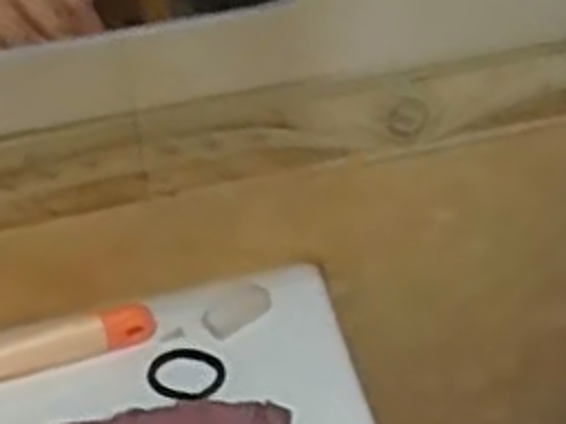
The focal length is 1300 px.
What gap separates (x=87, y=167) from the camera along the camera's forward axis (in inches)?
27.56

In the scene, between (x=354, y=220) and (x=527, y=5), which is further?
(x=354, y=220)

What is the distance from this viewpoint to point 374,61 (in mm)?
689

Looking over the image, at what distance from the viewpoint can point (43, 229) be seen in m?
0.729

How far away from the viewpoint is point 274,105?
695 mm

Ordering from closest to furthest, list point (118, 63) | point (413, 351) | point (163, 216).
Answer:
point (118, 63) → point (163, 216) → point (413, 351)

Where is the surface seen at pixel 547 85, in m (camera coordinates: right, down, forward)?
(0.150, -0.072, 0.735)

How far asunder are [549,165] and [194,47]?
24.5 centimetres

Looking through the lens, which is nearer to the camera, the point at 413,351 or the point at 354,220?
the point at 354,220

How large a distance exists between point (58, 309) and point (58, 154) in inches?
5.14

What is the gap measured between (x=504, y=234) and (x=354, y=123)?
16.3 centimetres

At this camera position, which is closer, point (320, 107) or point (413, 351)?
point (320, 107)

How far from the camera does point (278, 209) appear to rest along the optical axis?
760mm

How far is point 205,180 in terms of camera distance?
2.393 feet

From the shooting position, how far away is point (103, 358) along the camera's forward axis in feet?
2.433

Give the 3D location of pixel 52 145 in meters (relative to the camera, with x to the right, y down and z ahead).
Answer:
(-0.118, -0.034, 0.683)

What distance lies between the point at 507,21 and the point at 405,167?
10.9 cm

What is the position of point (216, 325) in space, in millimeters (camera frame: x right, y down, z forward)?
(-39, 66, 764)

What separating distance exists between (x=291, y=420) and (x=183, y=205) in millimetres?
137

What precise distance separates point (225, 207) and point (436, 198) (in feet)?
0.420

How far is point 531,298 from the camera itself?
891mm

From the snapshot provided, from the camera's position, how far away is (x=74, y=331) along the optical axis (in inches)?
29.26

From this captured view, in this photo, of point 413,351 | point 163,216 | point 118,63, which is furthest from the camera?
point 413,351
